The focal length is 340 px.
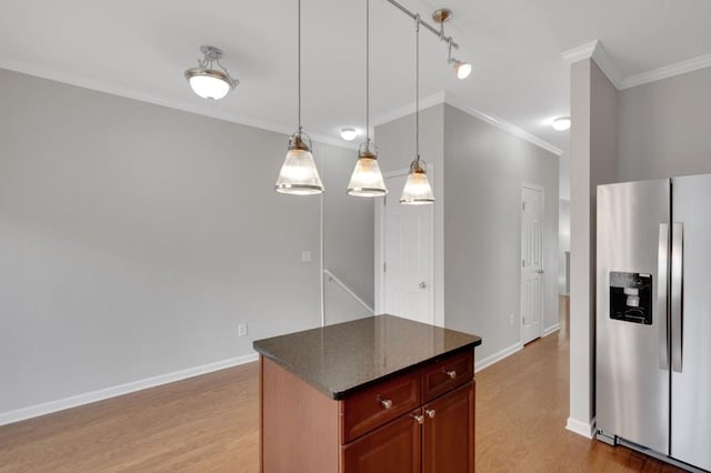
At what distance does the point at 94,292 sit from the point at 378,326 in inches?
101

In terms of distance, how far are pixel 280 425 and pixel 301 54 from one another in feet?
7.93

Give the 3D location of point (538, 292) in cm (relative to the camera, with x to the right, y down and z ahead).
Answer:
(253, 78, 466)

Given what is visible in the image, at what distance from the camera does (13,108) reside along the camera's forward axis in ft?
8.51

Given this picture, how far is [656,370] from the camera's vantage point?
209 cm

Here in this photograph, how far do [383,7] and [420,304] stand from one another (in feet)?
8.38

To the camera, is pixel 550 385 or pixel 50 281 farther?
pixel 550 385

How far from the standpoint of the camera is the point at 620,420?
2225 millimetres

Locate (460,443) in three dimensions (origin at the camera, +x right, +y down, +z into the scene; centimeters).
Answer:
(51, 101, 164)

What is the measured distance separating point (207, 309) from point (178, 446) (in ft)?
4.77

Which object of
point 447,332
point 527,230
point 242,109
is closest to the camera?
point 447,332

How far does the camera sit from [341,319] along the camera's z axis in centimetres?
472

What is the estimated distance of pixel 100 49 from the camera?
2436mm

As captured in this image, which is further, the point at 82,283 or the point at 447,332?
the point at 82,283

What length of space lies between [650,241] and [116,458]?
367 cm

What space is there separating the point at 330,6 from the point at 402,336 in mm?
1948

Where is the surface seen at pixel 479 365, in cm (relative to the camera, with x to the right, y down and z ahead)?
(132, 138, 358)

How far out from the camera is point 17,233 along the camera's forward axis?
8.52 ft

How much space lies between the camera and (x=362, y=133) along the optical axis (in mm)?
4406

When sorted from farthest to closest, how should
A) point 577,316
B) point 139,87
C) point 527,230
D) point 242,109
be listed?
point 527,230 > point 242,109 > point 139,87 > point 577,316

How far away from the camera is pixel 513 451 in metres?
2.22

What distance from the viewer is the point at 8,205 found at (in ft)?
8.41
